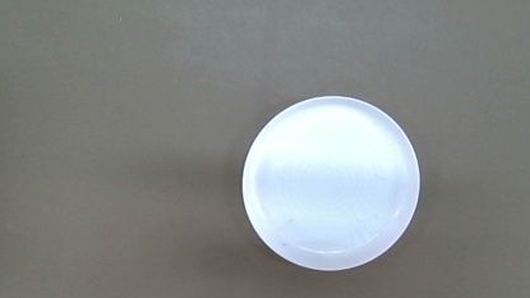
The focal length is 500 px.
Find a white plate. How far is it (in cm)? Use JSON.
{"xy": [332, 168], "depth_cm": 52.5}
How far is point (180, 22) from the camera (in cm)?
50.1
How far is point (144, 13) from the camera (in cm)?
49.9
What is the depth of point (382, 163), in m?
0.523
